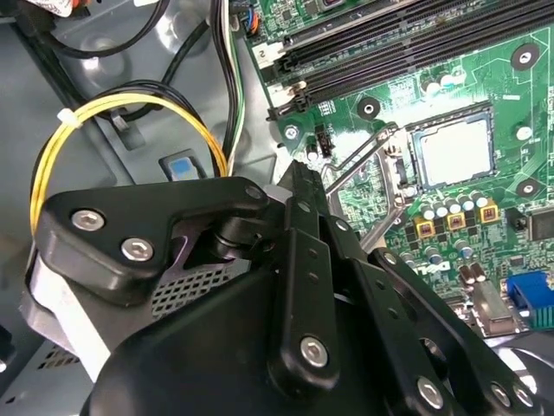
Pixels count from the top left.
> From this vantage point, how far off is point [212, 220] (centimetres)? Round it. Use a full sentence.
In camera coordinates, point [212, 220] has a depth of 10 cm.
> is the camera less than 6 cm away from point [190, 198]
No
> At what distance from the camera does point [521, 357] appear (centimetres)? Round it. Use a full sentence.
Seen from the camera, point [521, 357] lies at a depth of 19 cm.
